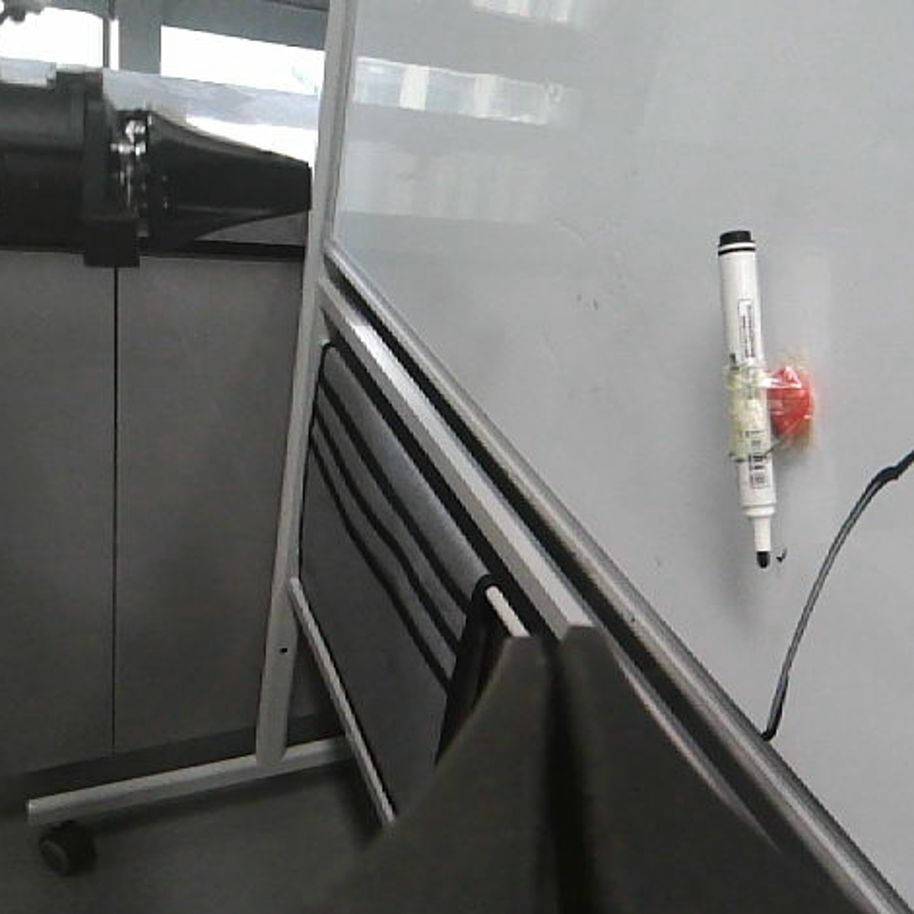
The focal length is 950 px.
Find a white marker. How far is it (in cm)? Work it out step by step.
Position in the image: (738, 257)
Endpoints: (736, 231), (760, 566)
Size in pixels = √((760 - 736)² + (566 - 231)²) = 336 px
True size ≈ 13.8 cm
Distance = focal length × true size / size in pixels = 950 × 13.8 / 336 = 39.0 cm
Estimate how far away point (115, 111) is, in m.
0.388
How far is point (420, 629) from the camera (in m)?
0.772
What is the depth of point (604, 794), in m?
0.077
